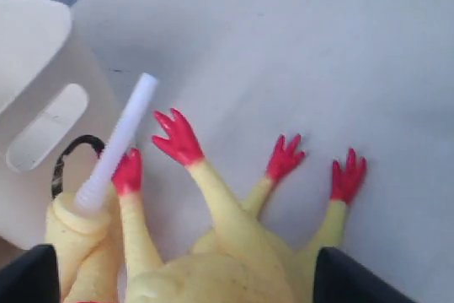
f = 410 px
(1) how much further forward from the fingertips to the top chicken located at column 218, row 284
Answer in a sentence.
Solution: Along the gripper's pointing direction, the top chicken located at column 218, row 284 lies ahead of the fingertips by 0.039 m.
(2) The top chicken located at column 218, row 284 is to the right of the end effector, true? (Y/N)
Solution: Y
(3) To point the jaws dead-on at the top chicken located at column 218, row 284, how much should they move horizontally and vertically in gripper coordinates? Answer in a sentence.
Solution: To line the gripper up with the top chicken located at column 218, row 284 in its own frame, it should move 0.013 m right and 0.033 m down.
